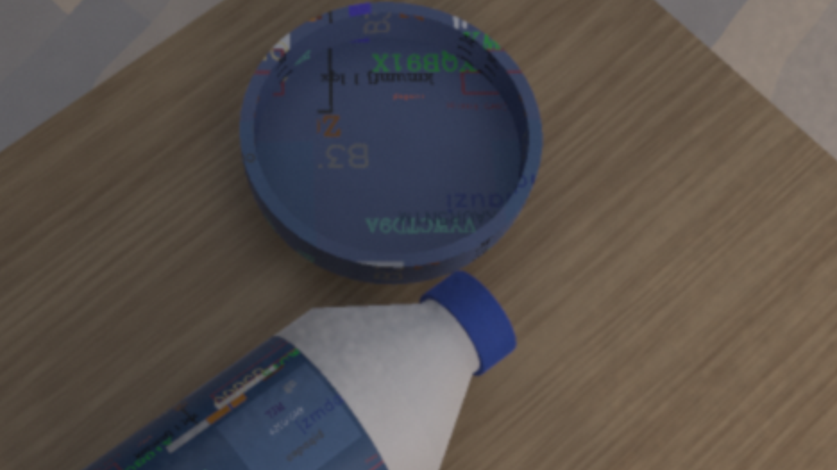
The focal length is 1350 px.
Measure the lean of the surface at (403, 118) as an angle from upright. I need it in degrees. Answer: 90 degrees.
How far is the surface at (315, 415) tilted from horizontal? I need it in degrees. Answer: 5 degrees.
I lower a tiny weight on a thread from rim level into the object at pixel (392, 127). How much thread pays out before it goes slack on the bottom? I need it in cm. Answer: 1.4 cm.
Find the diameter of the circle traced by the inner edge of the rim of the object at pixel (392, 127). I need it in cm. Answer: 9.2 cm.
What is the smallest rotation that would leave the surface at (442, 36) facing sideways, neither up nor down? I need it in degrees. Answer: 4 degrees.
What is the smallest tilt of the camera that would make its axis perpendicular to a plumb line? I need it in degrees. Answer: 64 degrees.
